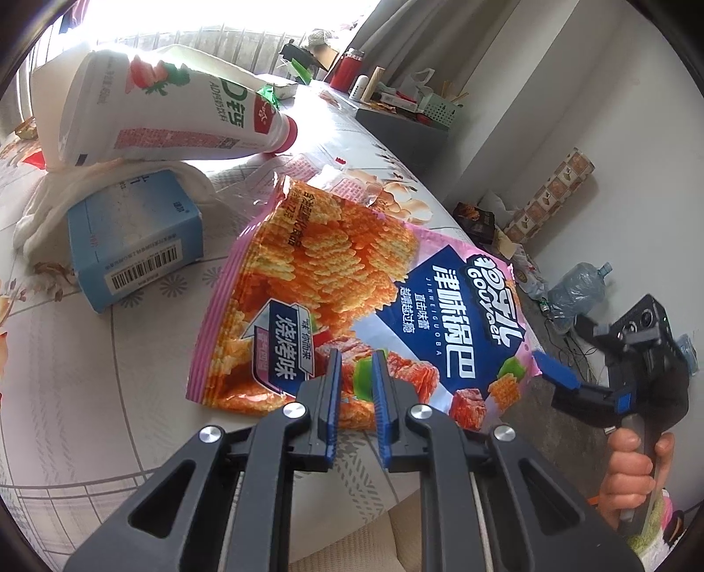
What is the depth value of the spot at column 285, row 276? A rough figure will do. Tell me briefly.
=> Depth: 12 centimeters.
Please estimate how far the spot at column 557, row 233 lies from the spot at column 402, row 159. A rough figure will do. Answer in a sentence.
=> My estimate is 109 centimeters.
the spot at column 553, row 177 further from lens than the spot at column 557, row 233
=> No.
Find the depth of the spot at column 402, row 159. A rough figure will do. Answer in a sentence.
=> I'd say 104 centimeters.
Give the depth of the spot at column 452, row 280 relative to the camera. A rough figure will do. Tell me briefly.
=> Approximately 14 centimeters.
